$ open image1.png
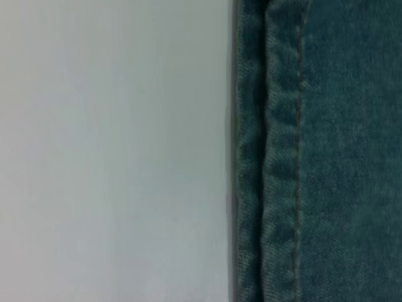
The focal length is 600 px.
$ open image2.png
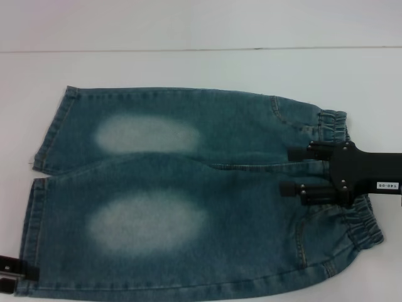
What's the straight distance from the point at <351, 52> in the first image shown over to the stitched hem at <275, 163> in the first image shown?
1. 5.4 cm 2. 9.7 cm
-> 1.
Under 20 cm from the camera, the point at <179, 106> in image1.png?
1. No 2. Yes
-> 2.
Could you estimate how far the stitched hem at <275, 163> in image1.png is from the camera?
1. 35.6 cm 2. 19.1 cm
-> 2.
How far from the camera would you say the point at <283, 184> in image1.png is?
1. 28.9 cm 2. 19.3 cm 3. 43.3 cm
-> 2.
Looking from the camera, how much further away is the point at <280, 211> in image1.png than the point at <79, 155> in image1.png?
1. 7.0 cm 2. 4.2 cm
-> 2.
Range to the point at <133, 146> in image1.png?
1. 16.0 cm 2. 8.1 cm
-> 1.
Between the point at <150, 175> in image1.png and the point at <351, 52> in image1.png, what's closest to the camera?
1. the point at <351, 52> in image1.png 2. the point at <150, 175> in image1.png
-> 2.
